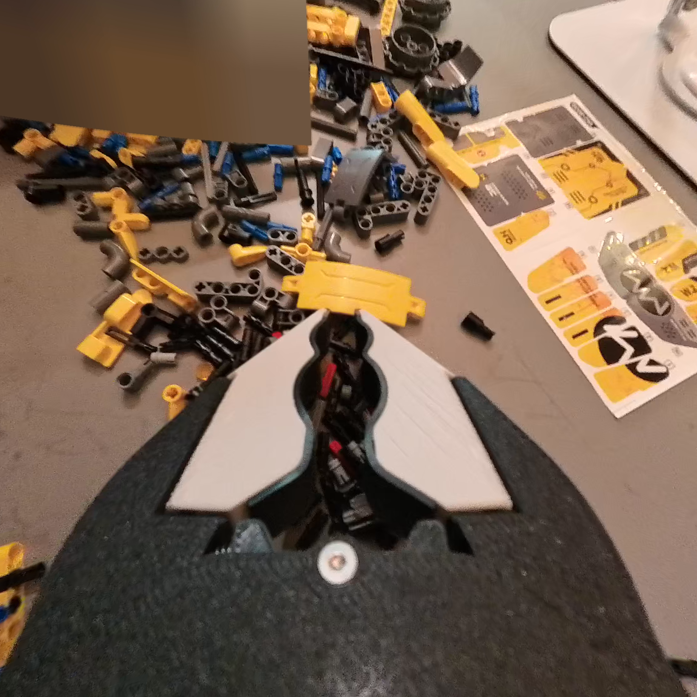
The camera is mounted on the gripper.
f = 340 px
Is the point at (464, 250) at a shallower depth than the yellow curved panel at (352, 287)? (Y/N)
N.
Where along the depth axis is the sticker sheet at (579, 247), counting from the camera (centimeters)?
About 19.8 cm from the camera.
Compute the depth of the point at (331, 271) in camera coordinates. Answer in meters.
0.161 m.
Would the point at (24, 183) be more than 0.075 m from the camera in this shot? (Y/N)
Y.
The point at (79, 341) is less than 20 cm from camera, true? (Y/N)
Y.
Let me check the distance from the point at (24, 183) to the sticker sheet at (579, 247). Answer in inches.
It comes to 11.8 in.
